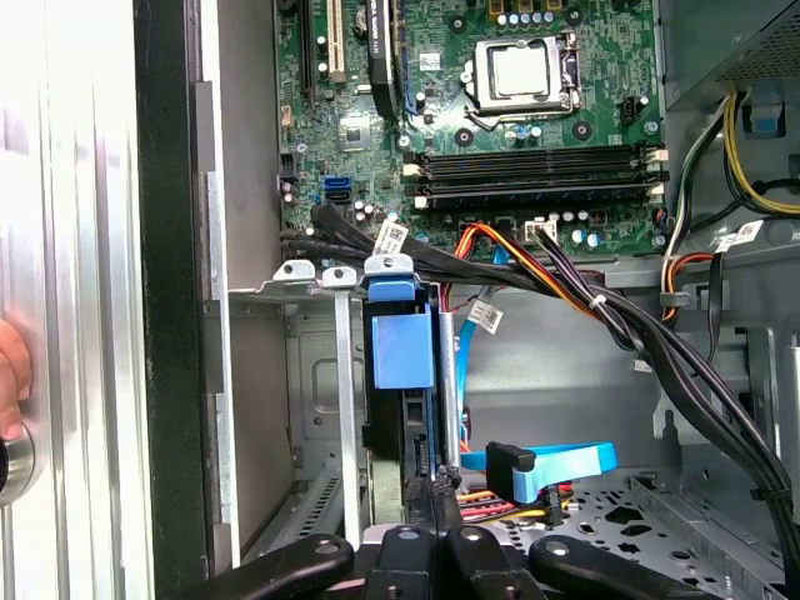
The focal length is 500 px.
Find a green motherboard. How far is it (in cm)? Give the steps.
Pixel: (334, 136)
Edges: (280, 128), (660, 128)
Size in the image = 660 - 280 = 380 px
Actual size ≈ 24.2 cm
Depth = focal length * actual size / size in the image = 500 * 24.2 / 380 = 31.8 cm
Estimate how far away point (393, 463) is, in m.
0.180
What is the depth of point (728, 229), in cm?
31.5
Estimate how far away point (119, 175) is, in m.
0.347
